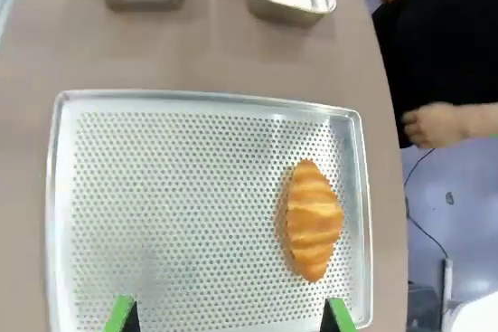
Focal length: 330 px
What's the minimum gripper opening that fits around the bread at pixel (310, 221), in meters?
0.066 m
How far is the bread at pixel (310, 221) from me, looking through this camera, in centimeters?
35.7 cm
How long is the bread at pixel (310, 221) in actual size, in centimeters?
14.1 cm
